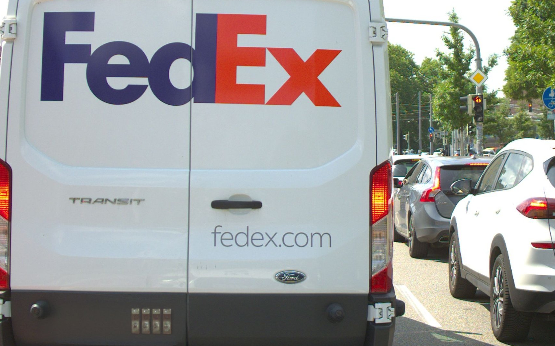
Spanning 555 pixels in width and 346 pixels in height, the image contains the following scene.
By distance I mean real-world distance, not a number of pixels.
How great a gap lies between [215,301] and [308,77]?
44.2 inches

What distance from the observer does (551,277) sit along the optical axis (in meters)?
8.17

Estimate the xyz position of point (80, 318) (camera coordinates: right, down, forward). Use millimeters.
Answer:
(-915, 674, 5153)

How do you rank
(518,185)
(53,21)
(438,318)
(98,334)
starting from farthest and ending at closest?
(438,318), (518,185), (53,21), (98,334)

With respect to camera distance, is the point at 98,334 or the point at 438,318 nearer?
the point at 98,334

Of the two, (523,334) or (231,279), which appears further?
(523,334)

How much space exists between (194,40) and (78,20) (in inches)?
22.2

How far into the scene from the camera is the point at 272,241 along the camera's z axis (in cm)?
516

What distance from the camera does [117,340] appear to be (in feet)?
17.1

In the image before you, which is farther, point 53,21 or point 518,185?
point 518,185

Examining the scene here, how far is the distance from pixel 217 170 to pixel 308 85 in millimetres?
584

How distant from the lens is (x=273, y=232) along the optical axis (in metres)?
5.12

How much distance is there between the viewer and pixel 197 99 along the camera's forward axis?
5.19 m

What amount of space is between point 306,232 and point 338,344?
1.75 ft

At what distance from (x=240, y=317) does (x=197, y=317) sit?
205mm

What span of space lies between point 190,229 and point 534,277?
389cm

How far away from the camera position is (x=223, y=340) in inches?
200

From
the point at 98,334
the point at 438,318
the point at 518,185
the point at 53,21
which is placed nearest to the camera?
the point at 98,334

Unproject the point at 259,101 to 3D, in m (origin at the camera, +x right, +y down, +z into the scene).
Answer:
(-0.09, -0.33, 5.18)

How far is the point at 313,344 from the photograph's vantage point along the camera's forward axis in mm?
5136

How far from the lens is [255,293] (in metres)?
5.10

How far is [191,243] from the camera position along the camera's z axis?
516cm

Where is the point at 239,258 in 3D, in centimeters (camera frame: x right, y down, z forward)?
(-18, 40, 515)
